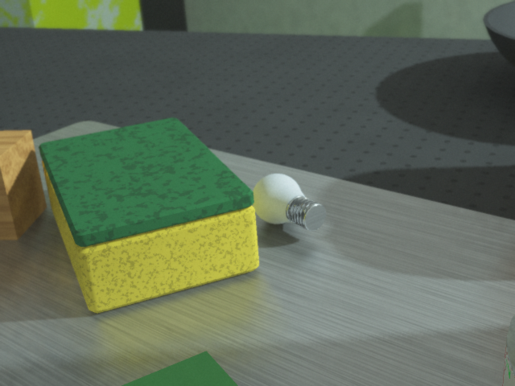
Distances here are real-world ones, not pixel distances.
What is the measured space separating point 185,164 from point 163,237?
4.6 cm

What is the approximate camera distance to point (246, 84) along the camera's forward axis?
0.523 metres

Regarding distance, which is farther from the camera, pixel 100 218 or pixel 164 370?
pixel 100 218

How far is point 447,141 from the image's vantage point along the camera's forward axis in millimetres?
397

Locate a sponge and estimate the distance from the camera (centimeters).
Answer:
[147, 212], 25.7 centimeters

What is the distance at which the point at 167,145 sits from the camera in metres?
0.317

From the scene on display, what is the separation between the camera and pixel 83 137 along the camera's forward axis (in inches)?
13.15

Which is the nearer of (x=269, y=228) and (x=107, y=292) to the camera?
(x=107, y=292)

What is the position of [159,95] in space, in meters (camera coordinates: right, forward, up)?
(-0.069, 0.515, 0.069)

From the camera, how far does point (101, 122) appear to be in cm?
46.8

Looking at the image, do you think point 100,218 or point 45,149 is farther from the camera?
point 45,149

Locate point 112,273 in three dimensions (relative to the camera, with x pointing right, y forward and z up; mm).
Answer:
(-51, 256, -28)

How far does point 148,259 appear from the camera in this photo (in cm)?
26.0

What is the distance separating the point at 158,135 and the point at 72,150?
39 millimetres

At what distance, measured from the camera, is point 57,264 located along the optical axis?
0.975 feet

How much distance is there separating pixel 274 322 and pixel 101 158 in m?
0.111

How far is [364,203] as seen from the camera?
32.8 cm

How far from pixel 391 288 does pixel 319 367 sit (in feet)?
0.170
